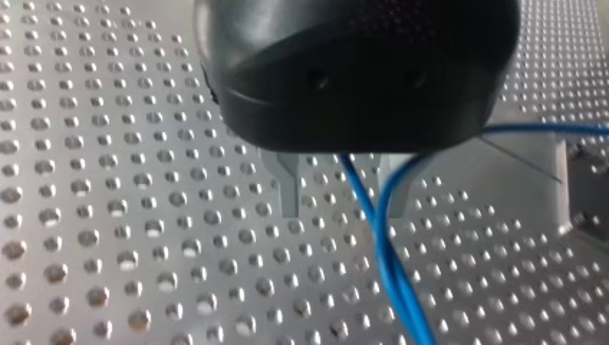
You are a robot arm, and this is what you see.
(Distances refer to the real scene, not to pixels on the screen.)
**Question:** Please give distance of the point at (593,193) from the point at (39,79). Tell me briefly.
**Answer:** Estimated: 38.5 cm.

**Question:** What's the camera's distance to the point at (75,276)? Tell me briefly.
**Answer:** Maybe 18.6 cm.

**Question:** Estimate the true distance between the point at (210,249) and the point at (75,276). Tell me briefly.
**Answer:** Just about 5.8 cm.

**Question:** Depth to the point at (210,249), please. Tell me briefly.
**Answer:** 21.3 cm from the camera.

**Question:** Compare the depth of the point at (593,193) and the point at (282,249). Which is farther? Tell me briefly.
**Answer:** The point at (593,193).

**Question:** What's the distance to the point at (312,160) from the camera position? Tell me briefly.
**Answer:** It's about 27.1 cm away.

